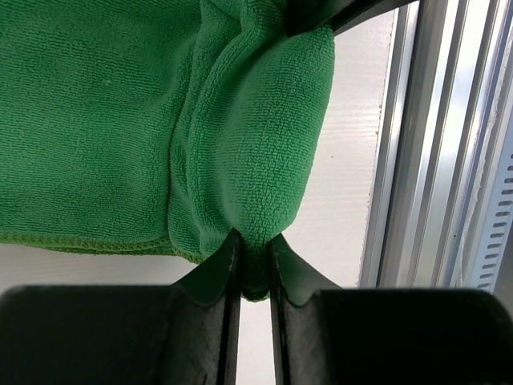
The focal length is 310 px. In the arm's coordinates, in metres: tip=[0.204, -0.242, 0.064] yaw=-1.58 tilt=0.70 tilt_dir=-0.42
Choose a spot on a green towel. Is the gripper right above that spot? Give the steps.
Green towel: at (256, 153)
Where the gripper would land: (228, 202)
Gap right in the picture ≈ -0.004 m
Gap up in the picture ≈ 0.039 m
Picture right, in the arm's axes = (cos(yaw), sin(yaw)) = (cos(-1.58), sin(-1.58)) = (-0.009, -1.000)
Picture up, in the arm's axes = (-sin(yaw), cos(yaw)) = (1.000, -0.009)
Move = gap right * picture right + gap up * picture up = -0.004 * (-0.009, -1.000) + 0.039 * (1.000, -0.009) = (0.039, 0.004) m
New position = tip + move = (0.204, -0.242) + (0.039, 0.004) = (0.243, -0.238) m
Length of the move = sqrt(0.039^2 + 0.004^2) = 0.039 m
Lined up (within 0.02 m)? 0.039 >= 0.02, so no
